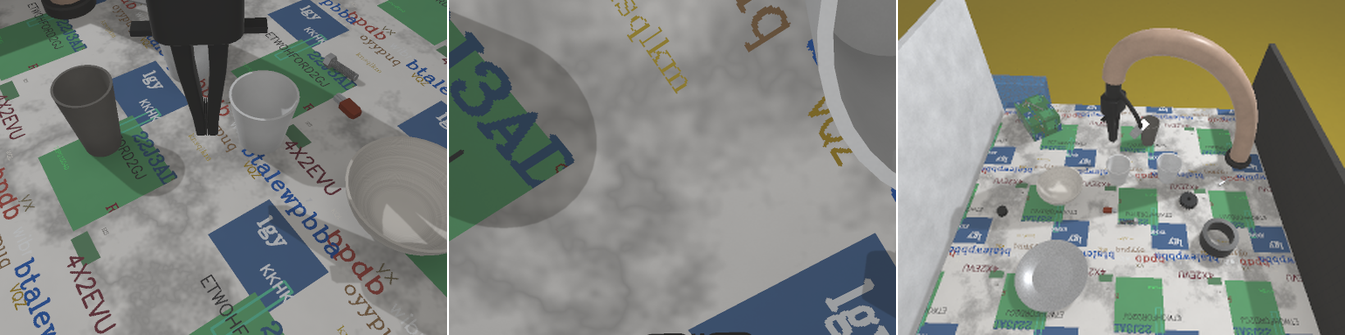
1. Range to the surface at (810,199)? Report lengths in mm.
208 mm
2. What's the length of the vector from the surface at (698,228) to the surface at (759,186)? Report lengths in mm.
29 mm
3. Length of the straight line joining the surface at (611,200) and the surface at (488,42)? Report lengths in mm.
69 mm
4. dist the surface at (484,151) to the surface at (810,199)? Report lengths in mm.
119 mm
